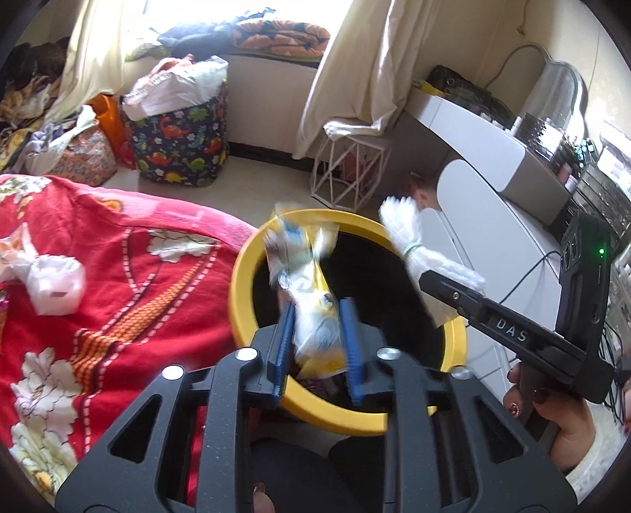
### What's the camera's distance to the yellow-white wrapper @ (312,300)?
0.117 metres

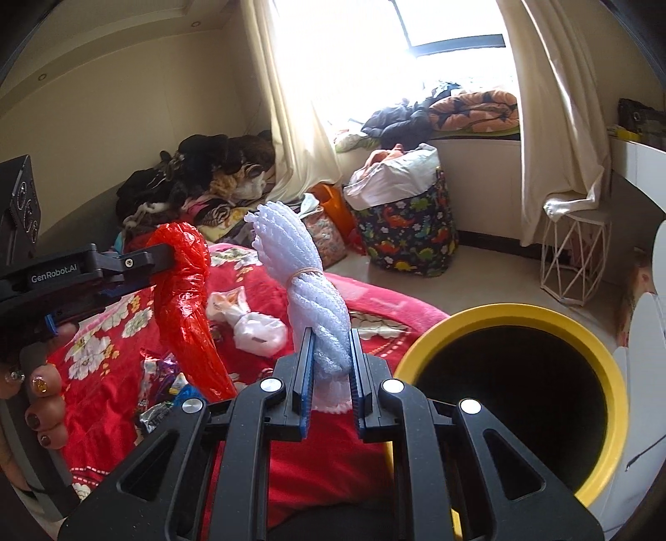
### What's the camera's distance to the yellow-rimmed bin @ (516,316)?
0.247 metres

